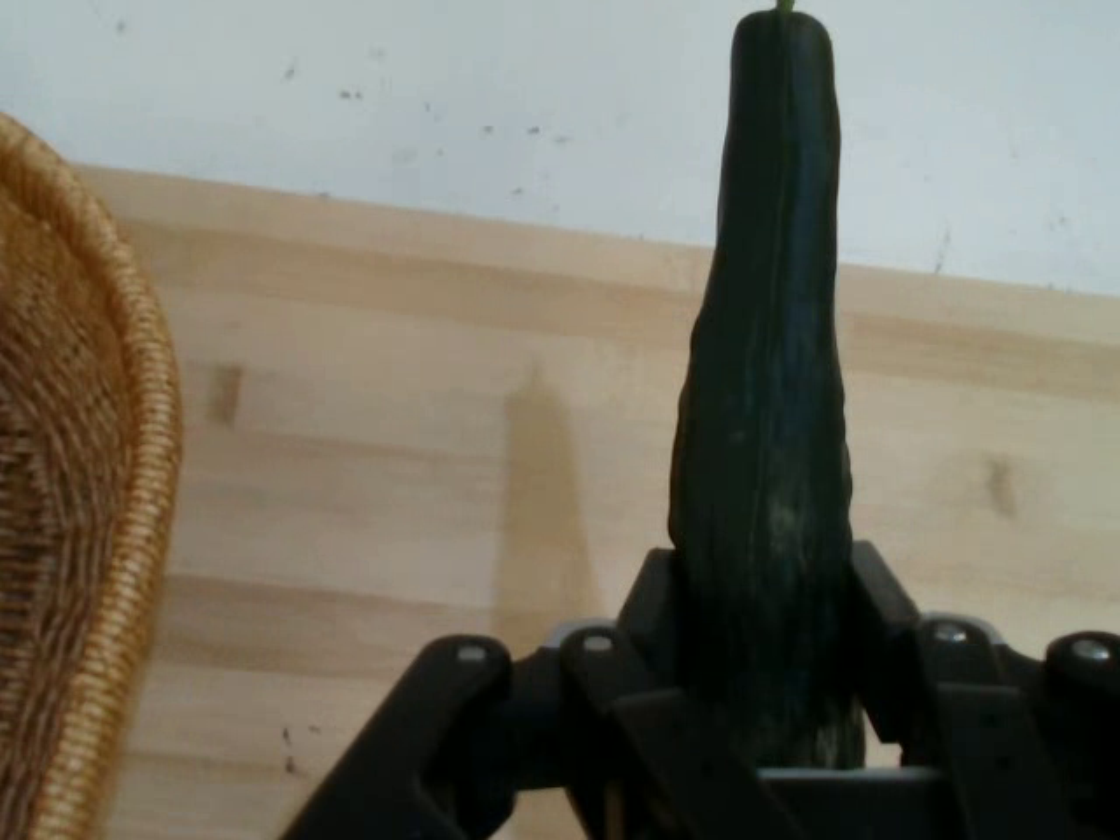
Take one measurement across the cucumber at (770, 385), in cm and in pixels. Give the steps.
True span: about 2.6 cm
Opposite edges: (682, 389), (841, 383)
Apparent span = sqrt((841 - 682)^2 + (389 - 383)^2) = 159 px
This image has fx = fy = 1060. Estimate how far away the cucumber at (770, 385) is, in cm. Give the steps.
Depth = focal length * true span / apparent span = 1060 * 2.6 / 159 = 17.3 cm
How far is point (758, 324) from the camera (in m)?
0.174
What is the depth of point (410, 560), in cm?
31.7
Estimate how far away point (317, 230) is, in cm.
36.6
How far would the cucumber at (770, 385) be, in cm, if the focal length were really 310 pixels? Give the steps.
Depth = focal length * true span / apparent span = 310 * 2.6 / 159 = 5.1 cm
